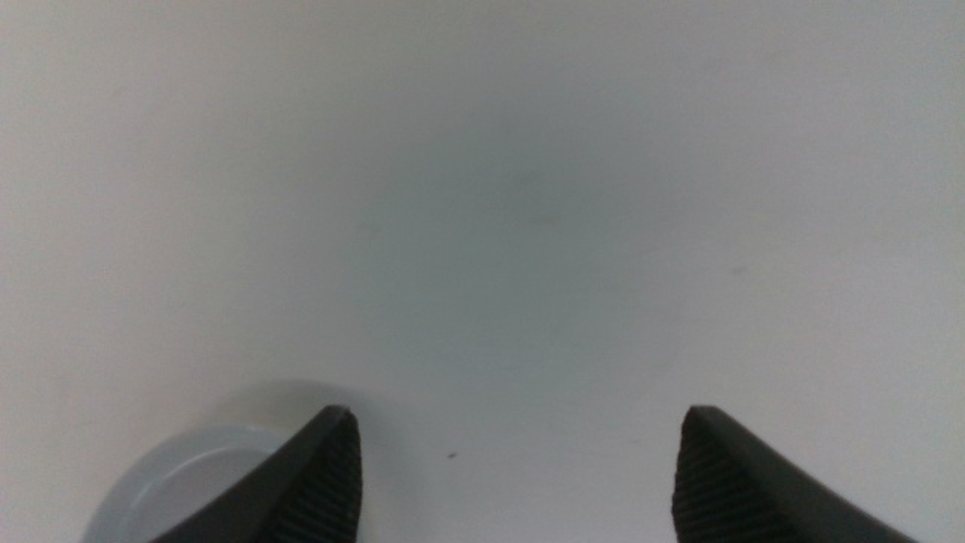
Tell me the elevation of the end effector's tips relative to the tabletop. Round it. The drop is 25 centimeters.
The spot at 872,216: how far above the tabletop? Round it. It's 0 centimeters up.
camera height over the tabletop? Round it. The camera is at 37 centimeters.
